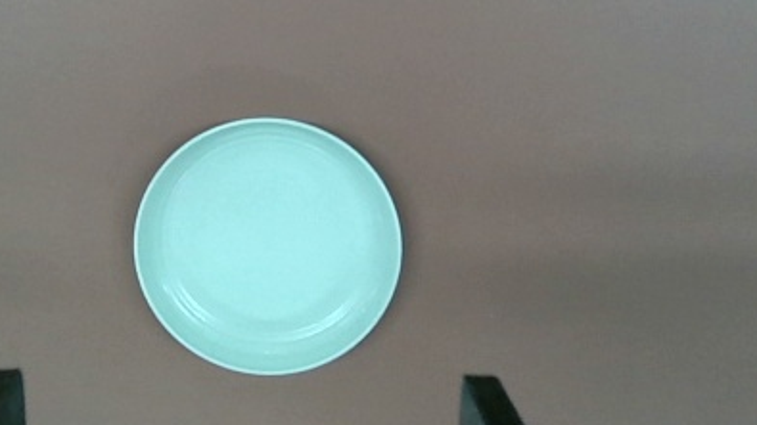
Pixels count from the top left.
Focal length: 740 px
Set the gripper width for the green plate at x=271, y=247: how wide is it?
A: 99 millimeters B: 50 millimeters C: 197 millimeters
C
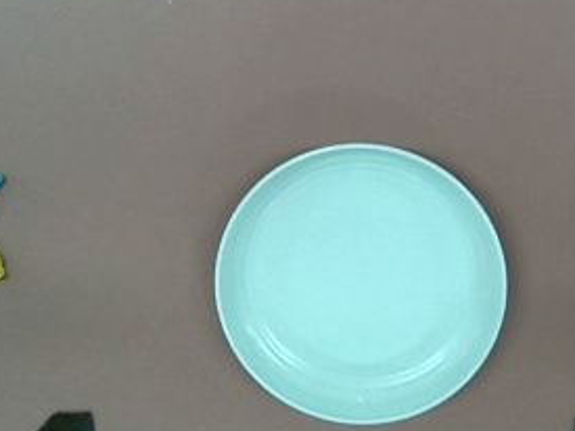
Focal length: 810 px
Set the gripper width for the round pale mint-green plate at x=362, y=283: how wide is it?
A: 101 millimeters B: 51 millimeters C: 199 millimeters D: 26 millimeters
C
